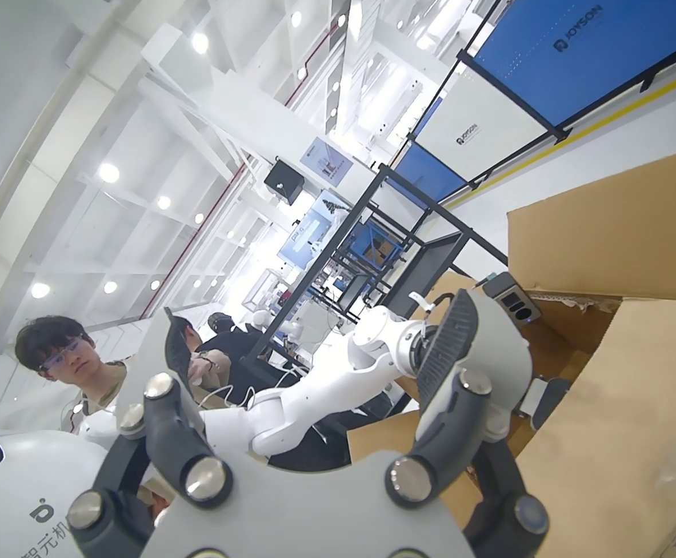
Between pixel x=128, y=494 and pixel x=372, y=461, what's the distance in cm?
Pixel x=128, y=494 and pixel x=372, y=461 sit about 6.1 centimeters from each other.
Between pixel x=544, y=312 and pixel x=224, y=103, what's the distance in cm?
Pixel x=544, y=312 and pixel x=224, y=103 sit about 413.0 centimeters from each other.
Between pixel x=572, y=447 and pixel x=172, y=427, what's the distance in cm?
Pixel x=572, y=447 and pixel x=172, y=427 sit about 29.6 centimeters from each other.
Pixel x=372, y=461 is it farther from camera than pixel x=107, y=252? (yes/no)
No.
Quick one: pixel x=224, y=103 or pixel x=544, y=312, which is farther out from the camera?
Between pixel x=224, y=103 and pixel x=544, y=312, the one that lies farther from the camera is pixel x=224, y=103.
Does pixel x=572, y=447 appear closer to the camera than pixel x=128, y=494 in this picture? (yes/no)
No.
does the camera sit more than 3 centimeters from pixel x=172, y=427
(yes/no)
Yes.
